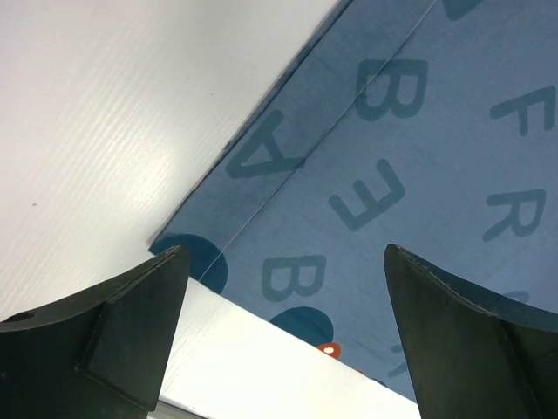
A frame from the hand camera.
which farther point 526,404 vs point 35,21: point 35,21
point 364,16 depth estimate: 9.2 inches
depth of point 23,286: 10.6 inches
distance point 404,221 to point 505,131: 4.4 inches
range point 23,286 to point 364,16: 13.0 inches
